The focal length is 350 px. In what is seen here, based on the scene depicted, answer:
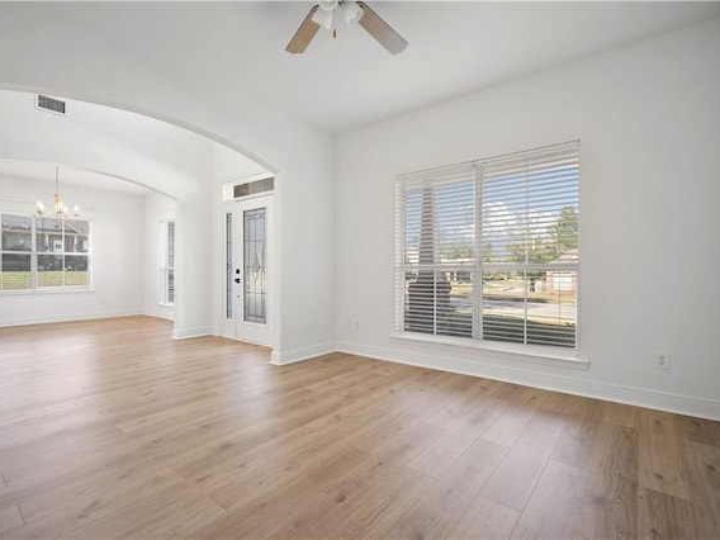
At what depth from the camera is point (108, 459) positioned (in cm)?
207

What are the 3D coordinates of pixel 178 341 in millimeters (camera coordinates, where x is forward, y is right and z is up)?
(5580, -2933, -1155)

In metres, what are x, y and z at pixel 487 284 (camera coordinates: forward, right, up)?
(3.74, 1.37, -0.16)

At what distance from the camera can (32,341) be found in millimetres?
5478

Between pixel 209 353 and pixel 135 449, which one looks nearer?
pixel 135 449

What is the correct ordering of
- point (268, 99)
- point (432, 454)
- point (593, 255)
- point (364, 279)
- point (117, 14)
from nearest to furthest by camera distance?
point (432, 454) < point (117, 14) < point (593, 255) < point (268, 99) < point (364, 279)

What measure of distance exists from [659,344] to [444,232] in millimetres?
2165

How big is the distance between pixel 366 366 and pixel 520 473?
7.64 feet

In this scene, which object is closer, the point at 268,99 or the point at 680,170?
the point at 680,170

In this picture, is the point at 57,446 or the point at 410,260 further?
the point at 410,260

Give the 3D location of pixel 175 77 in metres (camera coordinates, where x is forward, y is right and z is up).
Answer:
(3.26, -1.74, 1.81)

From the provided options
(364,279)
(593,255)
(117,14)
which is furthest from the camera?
(364,279)

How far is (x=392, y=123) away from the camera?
4435mm

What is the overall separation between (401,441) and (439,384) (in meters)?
1.27

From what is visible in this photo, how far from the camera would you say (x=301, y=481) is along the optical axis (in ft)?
6.13

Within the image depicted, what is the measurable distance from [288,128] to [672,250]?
4083 mm

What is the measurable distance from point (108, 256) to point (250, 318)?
17.2 ft

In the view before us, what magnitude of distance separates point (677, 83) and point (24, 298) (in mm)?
10646

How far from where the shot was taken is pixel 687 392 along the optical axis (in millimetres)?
2740

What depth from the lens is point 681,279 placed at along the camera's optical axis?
2775mm

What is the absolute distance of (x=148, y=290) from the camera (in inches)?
345

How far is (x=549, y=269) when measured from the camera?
3366 mm

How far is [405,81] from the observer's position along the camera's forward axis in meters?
3.55
